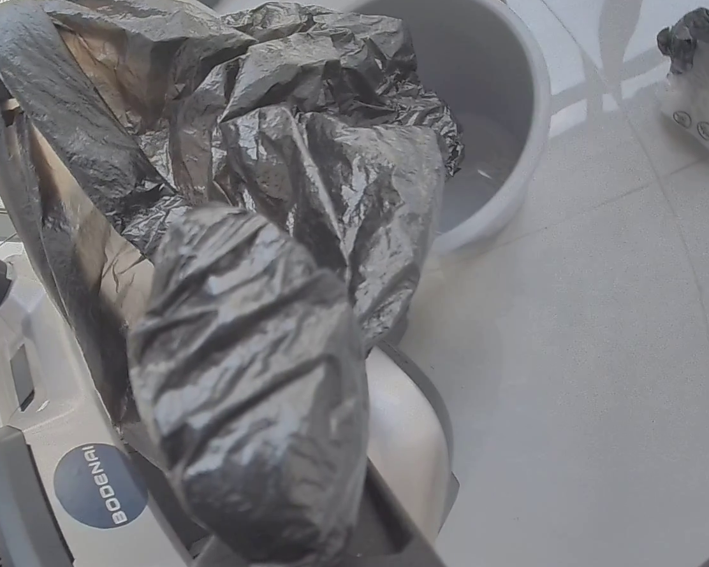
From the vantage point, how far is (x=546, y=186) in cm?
37.5

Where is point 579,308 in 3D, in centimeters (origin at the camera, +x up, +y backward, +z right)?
(-3.3, -36.4, 27.3)

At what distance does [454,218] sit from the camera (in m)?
0.42

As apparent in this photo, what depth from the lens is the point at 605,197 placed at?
34.0 centimetres

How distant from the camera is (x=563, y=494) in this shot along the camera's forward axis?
370 mm

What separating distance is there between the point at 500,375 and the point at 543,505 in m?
0.20

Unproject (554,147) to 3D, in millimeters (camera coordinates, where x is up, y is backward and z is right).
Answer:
(164, -365, 255)

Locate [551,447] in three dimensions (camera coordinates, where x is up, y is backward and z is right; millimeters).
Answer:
(-215, -381, 261)

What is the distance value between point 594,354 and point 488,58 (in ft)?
1.14

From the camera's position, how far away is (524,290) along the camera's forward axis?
1.302ft

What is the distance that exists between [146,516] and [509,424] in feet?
1.38

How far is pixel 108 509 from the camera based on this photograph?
179mm

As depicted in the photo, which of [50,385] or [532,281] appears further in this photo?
[532,281]

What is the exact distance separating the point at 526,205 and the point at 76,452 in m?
0.54

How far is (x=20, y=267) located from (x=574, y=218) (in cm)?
71.0

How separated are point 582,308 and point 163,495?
1.568 feet

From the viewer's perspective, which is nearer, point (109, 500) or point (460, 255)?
point (109, 500)

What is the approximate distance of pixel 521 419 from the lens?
40.2 centimetres

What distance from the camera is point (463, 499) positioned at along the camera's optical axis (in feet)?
1.44

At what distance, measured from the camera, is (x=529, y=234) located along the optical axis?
1.279ft

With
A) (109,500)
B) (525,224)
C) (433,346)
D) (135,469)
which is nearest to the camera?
(109,500)

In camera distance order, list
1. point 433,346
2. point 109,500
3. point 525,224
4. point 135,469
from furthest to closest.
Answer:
point 433,346 > point 525,224 > point 135,469 > point 109,500

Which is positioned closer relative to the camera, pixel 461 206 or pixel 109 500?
pixel 109 500
